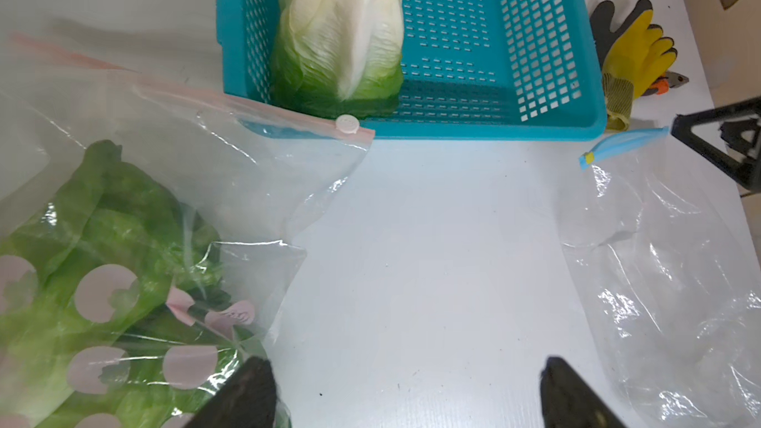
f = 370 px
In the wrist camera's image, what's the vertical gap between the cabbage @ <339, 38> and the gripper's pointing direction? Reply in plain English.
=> 0.045 metres up relative to the gripper axis.
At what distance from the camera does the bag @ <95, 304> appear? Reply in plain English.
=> I'd say 0.186 metres.
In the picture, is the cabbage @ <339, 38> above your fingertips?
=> Yes.
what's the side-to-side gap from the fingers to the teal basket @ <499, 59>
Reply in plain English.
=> Should be 0.118 metres right.
